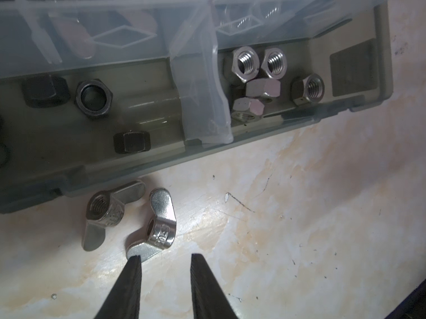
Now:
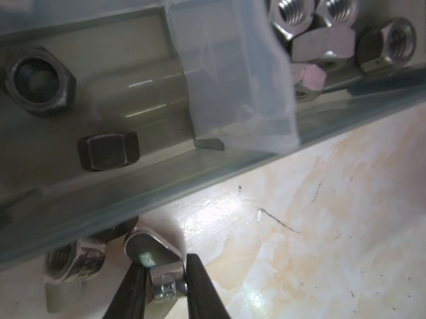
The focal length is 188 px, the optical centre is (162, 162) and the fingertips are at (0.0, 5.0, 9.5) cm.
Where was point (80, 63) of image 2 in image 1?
[115, 88]
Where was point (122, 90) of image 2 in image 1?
[137, 106]
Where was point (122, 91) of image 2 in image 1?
[138, 107]
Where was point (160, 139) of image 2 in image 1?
[162, 139]
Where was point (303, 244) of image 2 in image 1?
[257, 221]
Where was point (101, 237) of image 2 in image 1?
[122, 200]
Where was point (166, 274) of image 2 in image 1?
[165, 225]
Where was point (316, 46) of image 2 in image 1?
[258, 88]
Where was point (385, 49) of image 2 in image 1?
[305, 92]
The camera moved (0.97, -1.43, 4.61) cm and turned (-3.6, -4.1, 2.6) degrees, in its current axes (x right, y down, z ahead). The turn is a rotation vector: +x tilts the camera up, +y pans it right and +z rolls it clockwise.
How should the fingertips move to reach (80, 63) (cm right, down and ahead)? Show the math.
Match in image 1: (115, 88)
Lens distortion: small
Corrected for the turn = (115, 88) rotated by (3.6, 4.1, -2.6) degrees = (124, 77)
Shift in x = 124 - 80 = 44 px
Pixels from centre = 124 - 162 = -38 px
Depth = (focal length * move right - pixels from centre * move ahead) / shift = (188 * 0.97 - (-38) * 4.61) / 44 = (182.36 - (-175.18)) / 44 = 357.54 / 44 = 8.1 cm
Right of the camera ≈ -3.5 cm
Down from the camera ≈ -4.0 cm
Offset = (right, down, depth) - fingertips = (-3.5, -4.0, 8.1) - (0.0, 5.0, 9.5) = (-3.5, -9.0, -1.4) cm
If I closed now, would that point be between the fingertips? no
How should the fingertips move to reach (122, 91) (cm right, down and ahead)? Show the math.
Match in image 1: (138, 107)
Lens distortion: small
Corrected for the turn = (138, 107) rotated by (3.6, 4.1, -2.6) degrees = (148, 95)
Shift in x = 148 - 122 = 26 px
Pixels from centre = 148 - 162 = -14 px
Depth = (focal length * move right - pixels from centre * move ahead) / shift = (188 * 0.97 - (-14) * 4.61) / 26 = (182.36 - (-64.54)) / 26 = 246.9 / 26 = 9.5 cm
Right of the camera ≈ -2.0 cm
Down from the camera ≈ -3.3 cm
Offset = (right, down, depth) - fingertips = (-2.0, -3.3, 9.5) - (0.0, 5.0, 9.5) = (-2.0, -8.3, 0.0) cm
If I closed now, would that point be between the fingertips? no
